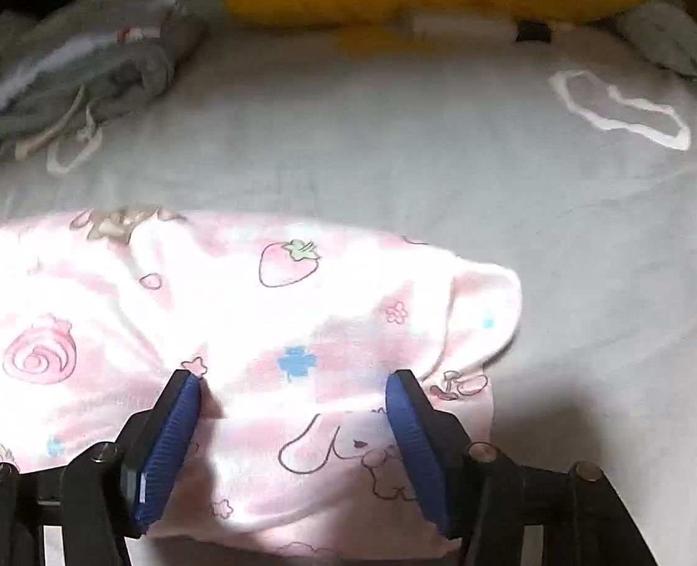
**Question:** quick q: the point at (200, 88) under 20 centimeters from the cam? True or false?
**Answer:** false

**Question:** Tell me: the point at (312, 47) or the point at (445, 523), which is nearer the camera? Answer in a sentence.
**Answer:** The point at (445, 523) is nearer.

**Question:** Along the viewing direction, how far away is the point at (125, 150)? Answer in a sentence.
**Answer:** It's 25.4 centimeters away.

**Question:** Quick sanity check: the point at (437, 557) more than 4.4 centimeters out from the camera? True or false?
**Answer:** true

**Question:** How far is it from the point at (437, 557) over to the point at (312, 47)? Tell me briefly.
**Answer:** roughly 41.6 centimeters

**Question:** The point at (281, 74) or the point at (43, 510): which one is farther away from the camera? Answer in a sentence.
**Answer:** The point at (281, 74) is farther.

